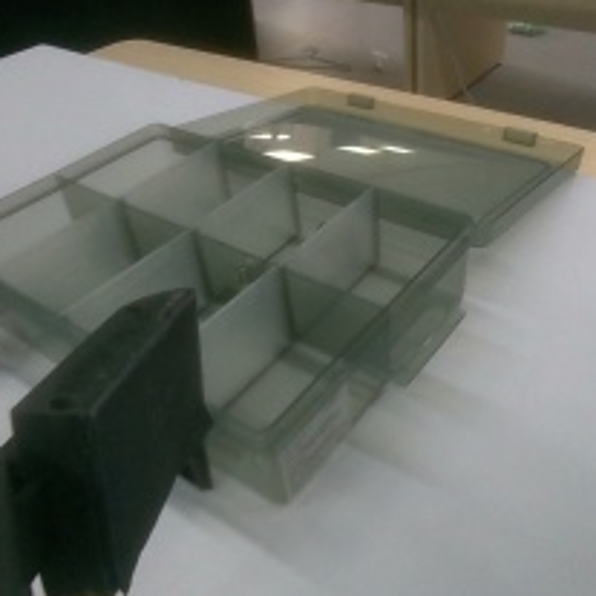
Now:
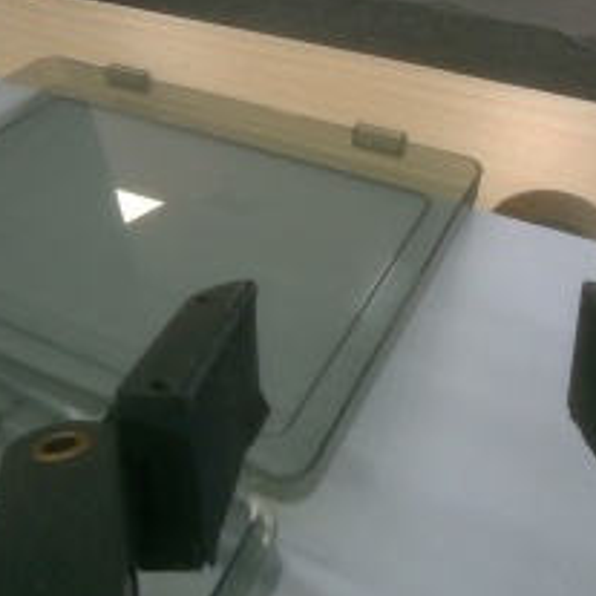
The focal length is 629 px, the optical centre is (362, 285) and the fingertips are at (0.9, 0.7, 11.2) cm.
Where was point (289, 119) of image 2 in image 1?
[464, 124]
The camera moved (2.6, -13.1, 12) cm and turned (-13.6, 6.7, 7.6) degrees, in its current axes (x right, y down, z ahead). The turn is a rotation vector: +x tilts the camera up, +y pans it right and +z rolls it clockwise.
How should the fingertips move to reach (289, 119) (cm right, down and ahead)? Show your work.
Same point in image 1: (464, 124)
Lens distortion: small
Corrected for the turn = (464, 124) rotated by (13.6, -6.7, -7.6) degrees = (361, -54)
Parallax in y = -54 - 119 = -173 px
Pixels from centre = -54 - 285 = -339 px
Depth = (focal length × move down - pixels from centre × move ahead) / parallax = (629 × (-13.1) - (-339) × 12) / (-173) = (-8239.9 - (-4068)) / (-173) = -4171.9 / (-173) = 24.1 cm
Right of the camera = (x - centre x) × depth / focal length = (289 - 362) × 24.1 / 629 = -2.8 cm
Down from the camera = (y - centre y) × depth / focal length = (119 - 285) × 24.1 / 629 = -6.4 cm
Offset = (right, down, depth) - fingertips = (-2.8, -6.4, 24.1) - (0.9, 0.7, 11.2) = (-3.7, -7.1, 12.9) cm
Between the fingers? no
